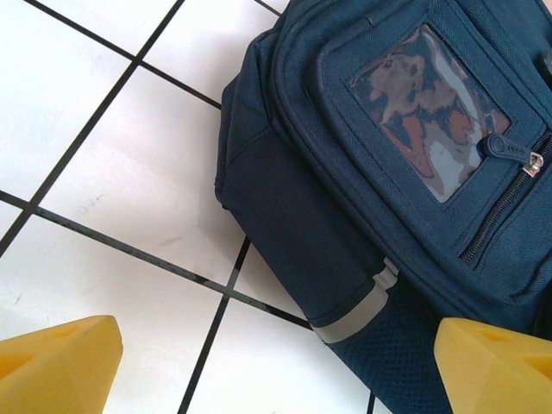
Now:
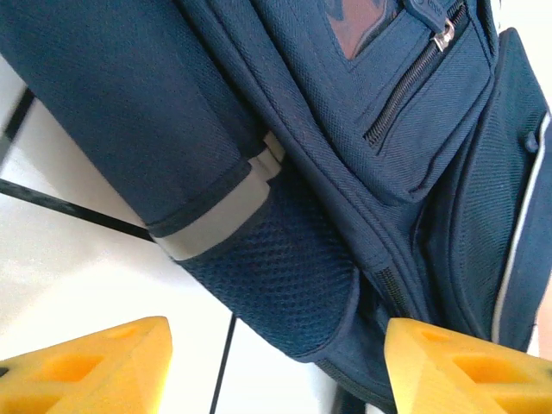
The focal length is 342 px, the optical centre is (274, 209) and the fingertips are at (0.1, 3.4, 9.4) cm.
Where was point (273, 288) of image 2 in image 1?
[394, 367]
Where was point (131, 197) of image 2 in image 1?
[304, 302]
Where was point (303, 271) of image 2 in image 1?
[417, 356]
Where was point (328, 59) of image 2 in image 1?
[425, 207]
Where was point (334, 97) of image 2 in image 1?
[431, 233]
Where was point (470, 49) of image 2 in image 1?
out of view
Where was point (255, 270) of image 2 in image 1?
[380, 353]
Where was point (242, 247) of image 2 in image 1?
[370, 336]
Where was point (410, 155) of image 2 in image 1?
[510, 265]
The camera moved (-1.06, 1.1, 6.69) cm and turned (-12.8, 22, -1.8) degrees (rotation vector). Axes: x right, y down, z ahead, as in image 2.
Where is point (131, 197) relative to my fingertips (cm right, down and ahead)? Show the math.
In image 1: (304, 302)
Lens distortion: small
Corrected for the turn = (304, 302) rotated by (12.8, -22, 1.8) degrees = (168, 223)
Disparity in x = 168 - 131 = 37 px
Pixels from centre = 168 - 274 = -106 px
Depth = (focal length · move right - pixels from centre · move ahead) / disparity = (342 · (-1.06) - (-106) · 6.69) / 37 = (-362.52 - (-709.14)) / 37 = 346.62 / 37 = 9.4 cm
Right of the camera = (x - centre x) · depth / focal length = (131 - 274) · 9.4 / 342 = -3.9 cm
Down from the camera = (y - centre y) · depth / focal length = (197 - 209) · 9.4 / 342 = -0.3 cm
Offset = (right, down, depth) - fingertips = (-3.9, -0.3, 9.4) - (0.1, 3.4, 9.4) = (-4.0, -3.7, 0.0) cm
If I closed now, would that point be between the fingertips? no
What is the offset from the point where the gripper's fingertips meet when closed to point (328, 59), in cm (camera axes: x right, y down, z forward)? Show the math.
In image 1: (425, 207)
Lens distortion: small
Corrected for the turn = (425, 207) rotated by (12.8, -22, 1.8) degrees = (287, 134)
Disparity in y = 134 - 59 = 75 px
Pixels from centre = 134 - 209 = -75 px
Depth = (focal length · move down - pixels from centre · move ahead) / disparity = (342 · 1.1 - (-75) · 6.69) / 75 = (376.2 - (-501.75)) / 75 = 877.95 / 75 = 11.7 cm
Right of the camera = (x - centre x) · depth / focal length = (328 - 274) · 11.7 / 342 = 1.8 cm
Down from the camera = (y - centre y) · depth / focal length = (59 - 209) · 11.7 / 342 = -5.1 cm
Offset = (right, down, depth) - fingertips = (1.8, -5.1, 11.7) - (0.1, 3.4, 9.4) = (1.7, -8.5, 2.3) cm
If I closed now, would that point be between the fingertips? no
